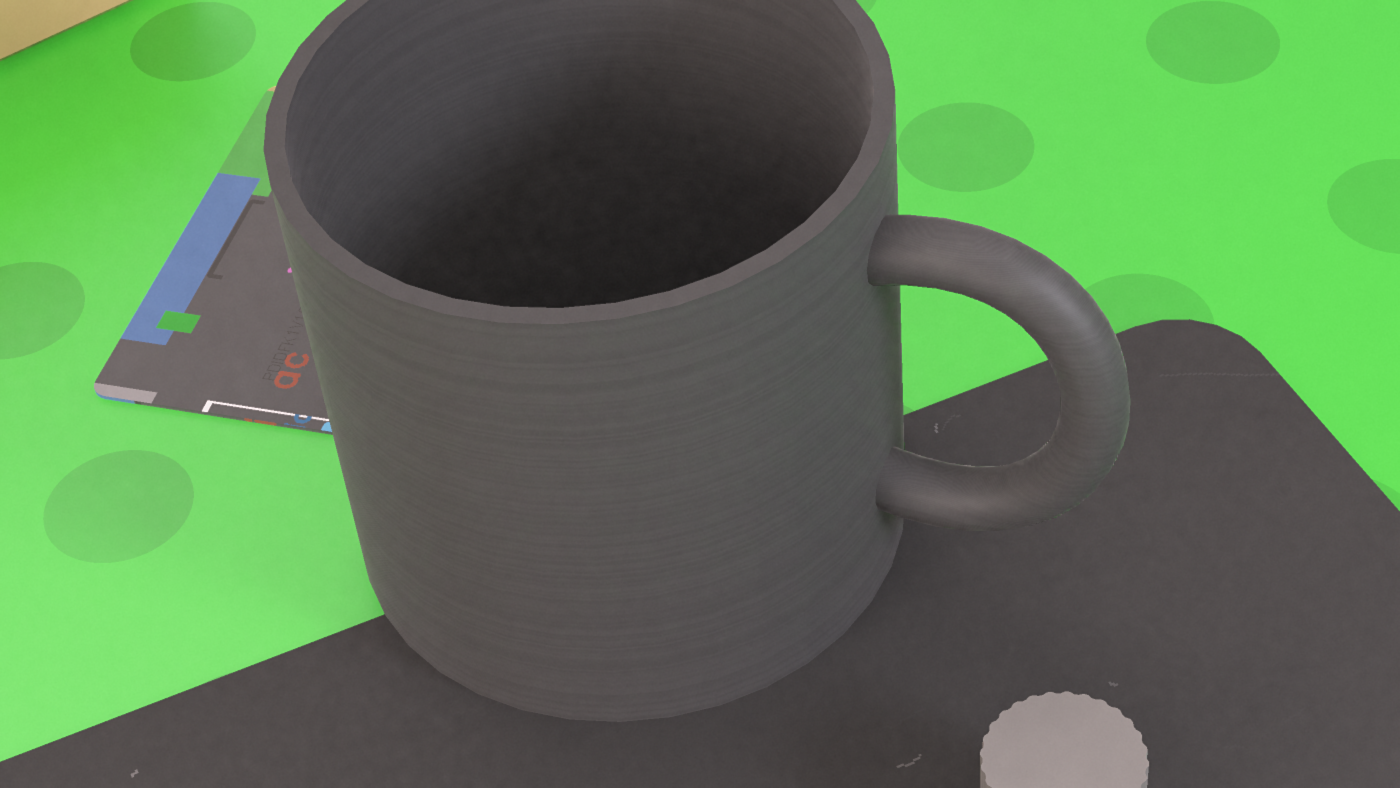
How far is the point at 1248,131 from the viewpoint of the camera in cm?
49.2

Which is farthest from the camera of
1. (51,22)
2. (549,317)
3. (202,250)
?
(51,22)

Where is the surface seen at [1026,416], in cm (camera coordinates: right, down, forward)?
(5.5, 0.4, 44.5)

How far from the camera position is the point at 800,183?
0.425 meters

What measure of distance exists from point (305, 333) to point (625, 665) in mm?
108

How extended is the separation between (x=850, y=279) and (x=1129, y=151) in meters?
0.139

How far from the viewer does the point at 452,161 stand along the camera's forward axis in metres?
0.428

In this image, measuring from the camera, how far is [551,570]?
1.254 feet

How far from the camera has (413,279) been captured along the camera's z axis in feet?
1.427

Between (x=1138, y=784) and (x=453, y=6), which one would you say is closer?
(x=1138, y=784)

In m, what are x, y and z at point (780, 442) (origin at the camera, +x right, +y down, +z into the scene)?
(0.011, 0.007, 0.374)

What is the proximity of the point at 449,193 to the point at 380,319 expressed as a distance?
78mm

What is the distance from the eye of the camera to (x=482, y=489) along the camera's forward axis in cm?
37.3

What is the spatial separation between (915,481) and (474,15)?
99 mm

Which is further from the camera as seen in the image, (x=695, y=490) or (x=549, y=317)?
(x=695, y=490)

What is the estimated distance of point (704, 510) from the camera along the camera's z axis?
376mm

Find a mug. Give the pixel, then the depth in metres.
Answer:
(660, 421), 0.361 metres

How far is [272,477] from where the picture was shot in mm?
449
